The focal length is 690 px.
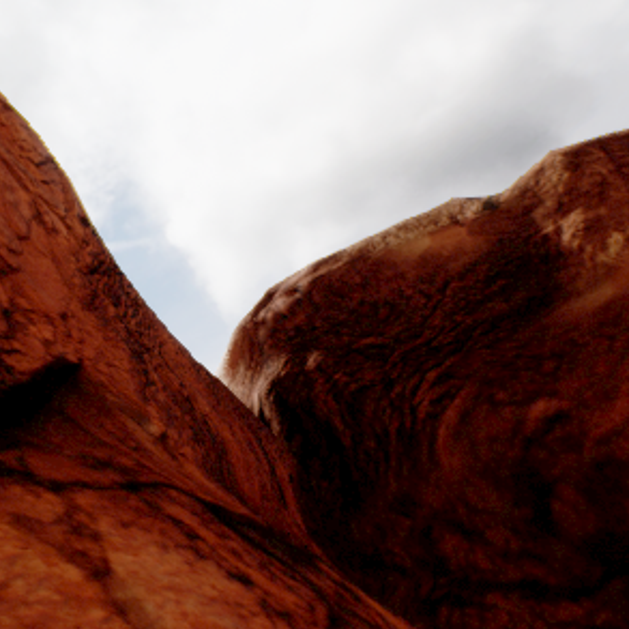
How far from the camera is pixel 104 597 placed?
278 cm

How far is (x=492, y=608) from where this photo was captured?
11.0 m

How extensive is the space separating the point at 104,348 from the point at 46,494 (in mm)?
3709

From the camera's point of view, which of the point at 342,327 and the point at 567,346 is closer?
the point at 567,346

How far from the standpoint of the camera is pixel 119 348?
7.42m

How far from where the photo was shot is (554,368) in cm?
1199

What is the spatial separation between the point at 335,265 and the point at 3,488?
41.8ft

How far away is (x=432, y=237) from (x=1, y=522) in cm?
1297

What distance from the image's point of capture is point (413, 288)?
1470 cm

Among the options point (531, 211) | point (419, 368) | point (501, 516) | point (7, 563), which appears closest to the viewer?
point (7, 563)

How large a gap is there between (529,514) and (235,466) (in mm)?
5647

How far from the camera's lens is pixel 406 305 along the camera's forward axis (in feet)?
47.8

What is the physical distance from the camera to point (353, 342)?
14310 millimetres

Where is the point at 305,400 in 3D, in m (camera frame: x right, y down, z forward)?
(-0.25, 1.69, 13.52)

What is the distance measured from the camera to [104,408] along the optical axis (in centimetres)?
561

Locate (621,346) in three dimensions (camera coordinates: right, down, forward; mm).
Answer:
(4618, 536, 11734)

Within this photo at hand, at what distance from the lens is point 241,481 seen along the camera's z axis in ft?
23.6

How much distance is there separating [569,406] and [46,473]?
949 cm

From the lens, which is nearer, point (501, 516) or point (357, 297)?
point (501, 516)

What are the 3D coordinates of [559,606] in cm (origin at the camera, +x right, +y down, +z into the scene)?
(345, 428, 1068)

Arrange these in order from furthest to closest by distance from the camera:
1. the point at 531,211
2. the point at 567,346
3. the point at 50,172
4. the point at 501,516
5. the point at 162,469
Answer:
the point at 531,211, the point at 567,346, the point at 501,516, the point at 50,172, the point at 162,469

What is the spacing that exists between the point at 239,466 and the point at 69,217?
413 cm

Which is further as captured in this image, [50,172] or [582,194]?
[582,194]
